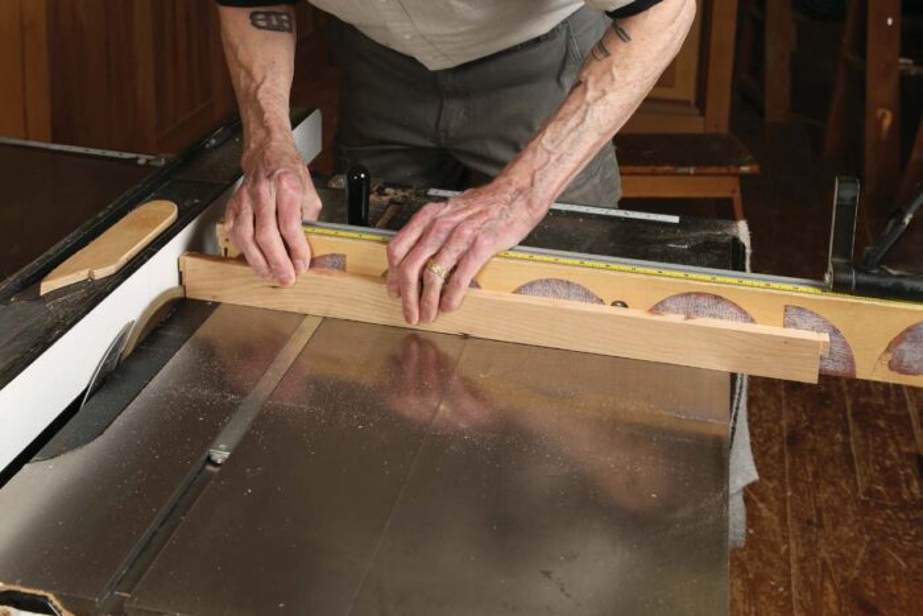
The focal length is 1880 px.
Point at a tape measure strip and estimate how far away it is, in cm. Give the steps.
Location: (611, 265)
Endpoints: (305, 228), (901, 302)
Size in the image = √((901 - 305)² + (302 - 228)²) = 601 px
True size ≈ 67.3 cm
Depth = focal length × true size / size in the image = 1880 × 67.3 / 601 = 210.5 cm
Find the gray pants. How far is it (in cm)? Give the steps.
Location: (462, 108)
Endpoints: (340, 111), (609, 143)
Size in the image = √((609 - 340)² + (143 - 111)²) = 271 px
True size ≈ 38.2 cm
Depth = focal length × true size / size in the image = 1880 × 38.2 / 271 = 265.0 cm
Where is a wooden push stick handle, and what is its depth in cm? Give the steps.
Location: (112, 246)
Endpoints: (40, 293), (176, 205)
Size in the image = √((176 - 40)² + (293 - 205)²) = 162 px
True size ≈ 17.9 cm
Depth = focal length × true size / size in the image = 1880 × 17.9 / 162 = 207.7 cm
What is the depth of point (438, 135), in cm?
265.8
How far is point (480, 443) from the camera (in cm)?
189.2
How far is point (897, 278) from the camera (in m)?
1.993
